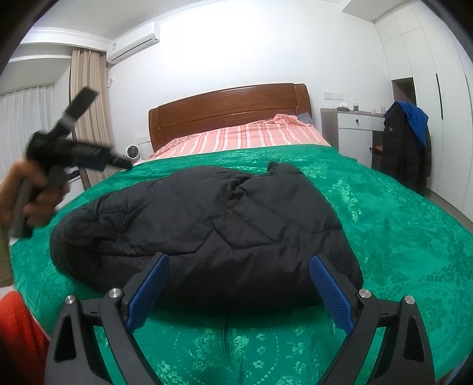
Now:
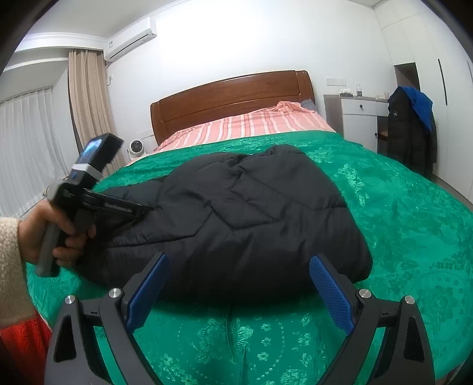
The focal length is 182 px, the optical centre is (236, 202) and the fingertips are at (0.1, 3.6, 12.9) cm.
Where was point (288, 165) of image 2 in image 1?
[288, 187]
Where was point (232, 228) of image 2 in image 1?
[232, 247]
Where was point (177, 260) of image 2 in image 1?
[176, 274]
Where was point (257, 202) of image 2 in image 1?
[257, 223]
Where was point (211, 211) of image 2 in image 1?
[211, 229]
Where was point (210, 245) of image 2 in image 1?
[210, 263]
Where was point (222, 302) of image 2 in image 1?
[218, 312]
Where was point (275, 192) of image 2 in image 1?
[274, 214]
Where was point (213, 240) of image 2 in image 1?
[214, 258]
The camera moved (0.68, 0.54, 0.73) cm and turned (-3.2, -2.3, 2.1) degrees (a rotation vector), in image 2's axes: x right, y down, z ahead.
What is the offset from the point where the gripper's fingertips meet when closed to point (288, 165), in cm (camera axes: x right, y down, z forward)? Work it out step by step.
In image 1: (288, 187)
Lens distortion: small
With the camera's turn undone = (288, 187) rotated by (3.2, 2.3, -2.1) degrees = (296, 174)
Shift in y = 174 - 165 = 9 px, too small to triangulate
Estimated depth ≈ 18.4 cm
Right of the camera ≈ 5.5 cm
Down from the camera ≈ -3.8 cm
From the fingertips = (right, down, depth) - fingertips = (5.5, -3.8, 18.4) - (0.1, 3.6, 12.9) = (5.4, -7.4, 5.5) cm
Is that point where the fingertips would close? no
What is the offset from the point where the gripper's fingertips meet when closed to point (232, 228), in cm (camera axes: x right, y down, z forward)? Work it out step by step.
In image 1: (232, 247)
Lens distortion: small
With the camera's turn undone = (232, 247) rotated by (3.2, 2.3, -2.1) degrees = (241, 236)
Shift in x = 241 - 232 = 9 px, too small to triangulate
Estimated depth ≈ 14.7 cm
Right of the camera = (x - centre x) * depth / focal length = (232 - 236) * 14.7 / 182 = -0.3 cm
Down from the camera = (y - centre y) * depth / focal length = (228 - 202) * 14.7 / 182 = 2.1 cm
From the fingertips = (right, down, depth) - fingertips = (-0.3, 2.1, 14.7) - (0.1, 3.6, 12.9) = (-0.4, -1.5, 1.8) cm
Is that point where the fingertips would close? no
